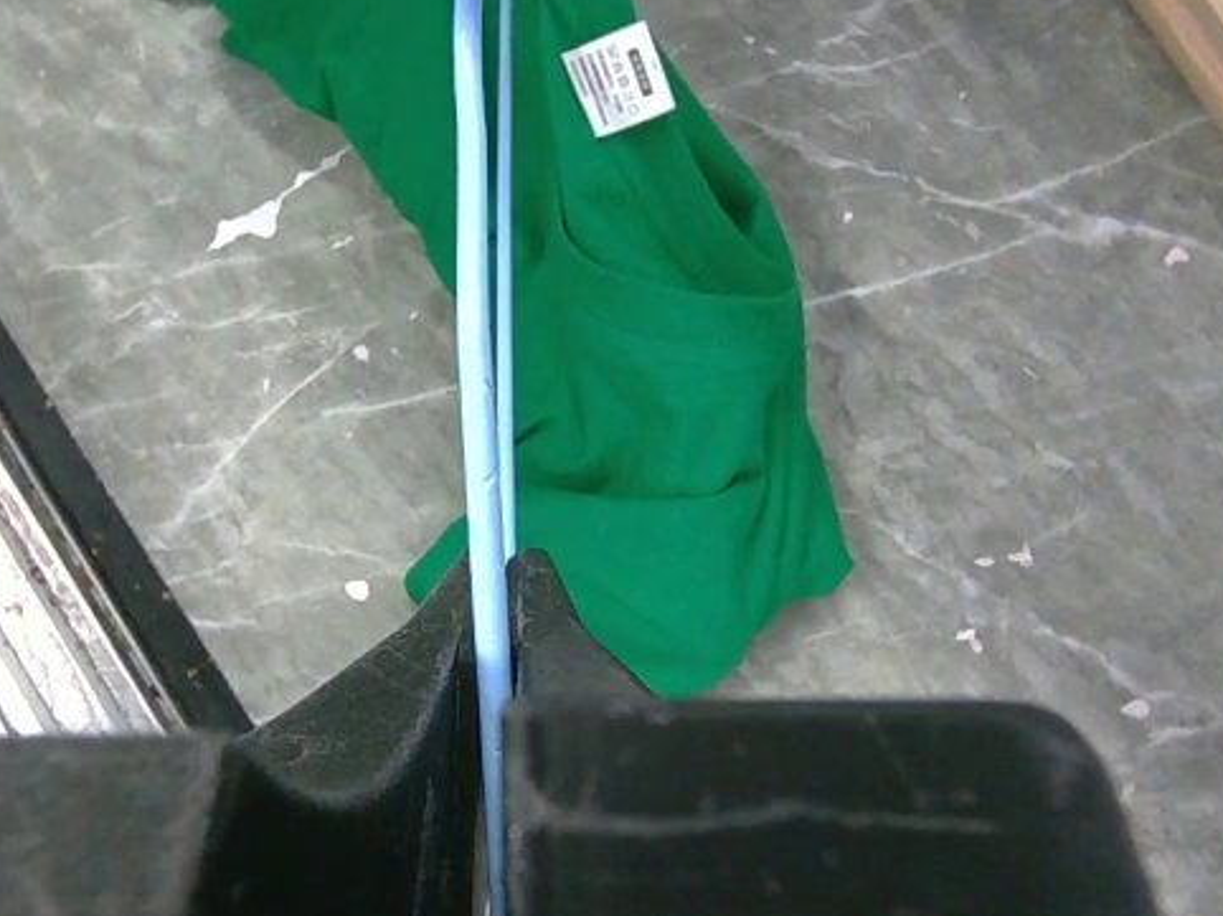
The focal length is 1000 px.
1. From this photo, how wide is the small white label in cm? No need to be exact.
3 centimetres.
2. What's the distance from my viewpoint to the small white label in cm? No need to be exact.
34 centimetres.
